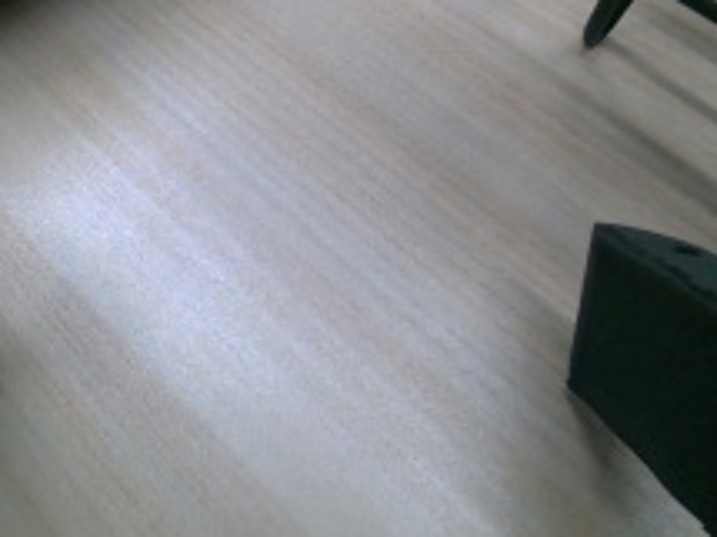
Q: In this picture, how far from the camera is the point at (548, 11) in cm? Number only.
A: 14.0
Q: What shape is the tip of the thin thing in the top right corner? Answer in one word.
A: Rounded
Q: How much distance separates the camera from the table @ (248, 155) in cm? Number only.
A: 11.7
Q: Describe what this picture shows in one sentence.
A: A pale wood-grain surface with a bright patch of light on the left, a dark blocky object at the right edge, and part of a thin dark object in the top right corner.
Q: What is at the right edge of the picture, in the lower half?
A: A dark, blocky object
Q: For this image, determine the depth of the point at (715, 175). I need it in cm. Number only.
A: 12.9
